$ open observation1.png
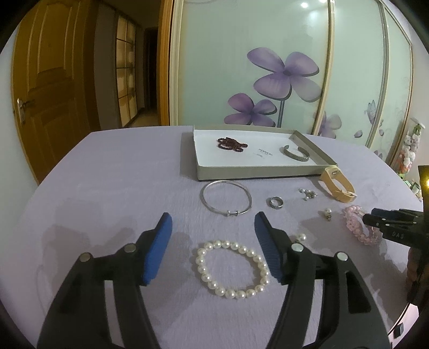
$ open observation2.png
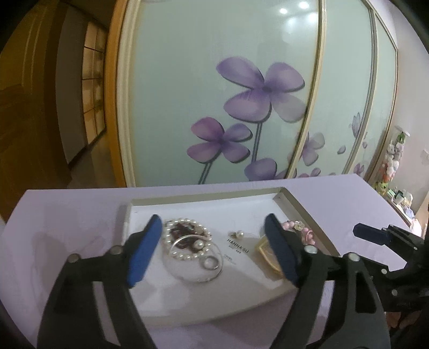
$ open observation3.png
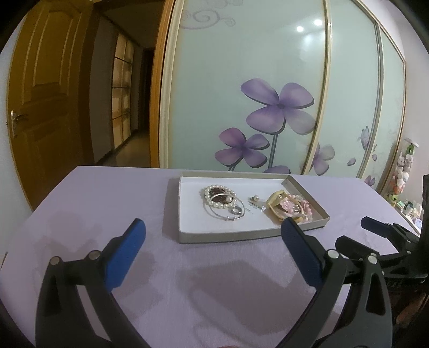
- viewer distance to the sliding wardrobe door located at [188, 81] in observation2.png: 50.1 cm.
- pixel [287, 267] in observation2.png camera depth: 7.1 cm.
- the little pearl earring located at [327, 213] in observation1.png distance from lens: 20.1 cm.
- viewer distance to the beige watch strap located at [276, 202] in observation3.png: 32.5 cm.
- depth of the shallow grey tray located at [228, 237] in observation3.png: 23.2 cm.
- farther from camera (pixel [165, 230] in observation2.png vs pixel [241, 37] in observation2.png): Pixel [241, 37] in observation2.png.
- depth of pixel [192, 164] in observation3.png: 80.8 cm.
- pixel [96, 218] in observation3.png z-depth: 23.6 cm.
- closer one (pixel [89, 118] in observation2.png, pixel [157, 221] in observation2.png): Pixel [157, 221] in observation2.png.
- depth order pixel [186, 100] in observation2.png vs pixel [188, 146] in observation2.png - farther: Pixel [188, 146] in observation2.png.
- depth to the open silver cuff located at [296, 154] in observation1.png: 36.2 cm.
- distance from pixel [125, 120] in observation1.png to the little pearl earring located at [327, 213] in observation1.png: 299.8 cm.
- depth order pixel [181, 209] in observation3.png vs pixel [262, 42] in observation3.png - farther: Pixel [262, 42] in observation3.png.
